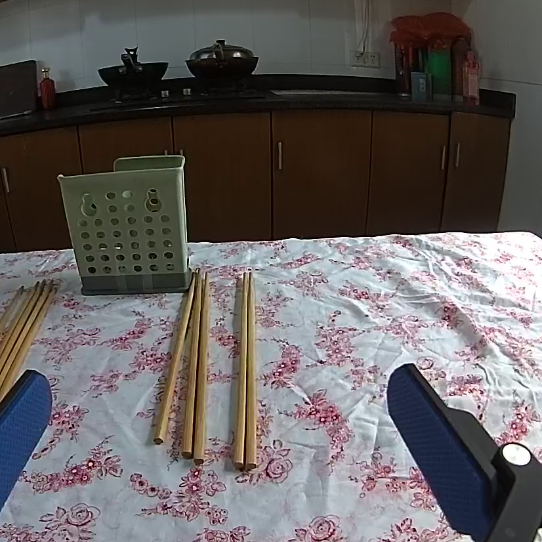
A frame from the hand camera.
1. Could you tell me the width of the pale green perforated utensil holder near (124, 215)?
13.0cm
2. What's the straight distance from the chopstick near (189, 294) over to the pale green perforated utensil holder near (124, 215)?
11.1cm
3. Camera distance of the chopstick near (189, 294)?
44.0cm
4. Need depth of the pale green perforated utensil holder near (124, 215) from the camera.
41.9cm
